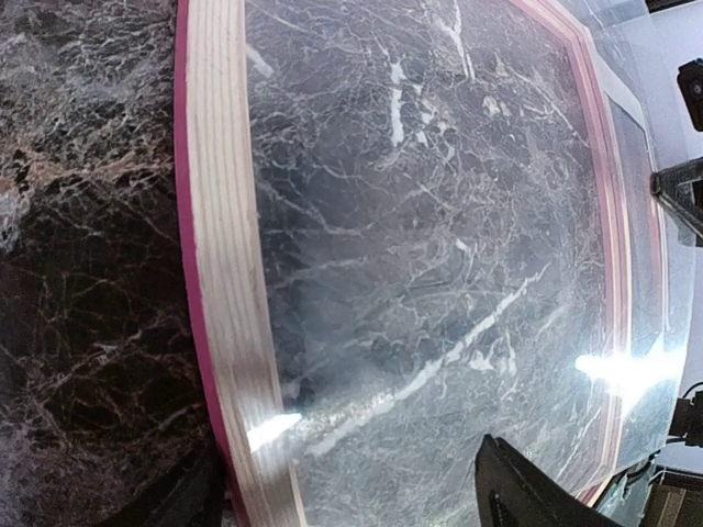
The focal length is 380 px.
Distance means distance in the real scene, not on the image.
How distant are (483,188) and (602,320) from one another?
0.640ft

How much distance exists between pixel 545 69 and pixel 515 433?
0.247m

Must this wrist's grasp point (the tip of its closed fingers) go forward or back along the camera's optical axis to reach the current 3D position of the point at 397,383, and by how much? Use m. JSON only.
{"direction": "forward", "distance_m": 0.043}

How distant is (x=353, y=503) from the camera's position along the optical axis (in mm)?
124

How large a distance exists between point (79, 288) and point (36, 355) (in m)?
0.022

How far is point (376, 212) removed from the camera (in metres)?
0.132

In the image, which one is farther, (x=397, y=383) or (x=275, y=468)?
(x=397, y=383)

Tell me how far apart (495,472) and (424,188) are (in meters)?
0.106

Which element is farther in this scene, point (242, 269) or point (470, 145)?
point (470, 145)

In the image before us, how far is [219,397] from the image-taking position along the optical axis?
95mm

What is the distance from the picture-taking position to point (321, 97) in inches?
4.77

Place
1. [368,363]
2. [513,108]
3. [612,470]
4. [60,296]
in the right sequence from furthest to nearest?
[612,470]
[513,108]
[368,363]
[60,296]

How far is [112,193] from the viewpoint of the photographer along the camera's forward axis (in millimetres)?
86

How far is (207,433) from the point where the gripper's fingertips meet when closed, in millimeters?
42

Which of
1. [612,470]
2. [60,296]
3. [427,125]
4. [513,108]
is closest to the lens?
[60,296]

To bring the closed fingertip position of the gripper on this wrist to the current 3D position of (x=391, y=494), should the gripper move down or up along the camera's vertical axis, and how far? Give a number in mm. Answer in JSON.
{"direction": "down", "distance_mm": 40}

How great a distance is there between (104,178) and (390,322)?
104 mm

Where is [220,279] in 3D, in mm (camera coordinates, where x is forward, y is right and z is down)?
(98, -33, 4)

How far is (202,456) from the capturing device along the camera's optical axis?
8.2 centimetres

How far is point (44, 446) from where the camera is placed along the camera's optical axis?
0.071 meters

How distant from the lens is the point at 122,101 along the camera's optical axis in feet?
0.282

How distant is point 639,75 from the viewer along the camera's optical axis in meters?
0.499

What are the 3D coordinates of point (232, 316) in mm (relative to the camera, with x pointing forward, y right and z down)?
(100, -30, 14)

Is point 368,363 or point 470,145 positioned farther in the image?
point 470,145

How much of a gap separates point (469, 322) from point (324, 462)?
0.086 m

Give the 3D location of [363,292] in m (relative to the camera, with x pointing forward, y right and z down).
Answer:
(0.128, 0.007, 0.009)

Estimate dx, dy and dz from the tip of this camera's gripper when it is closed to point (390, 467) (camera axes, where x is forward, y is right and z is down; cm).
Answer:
(4.1, 1.7, 2.6)
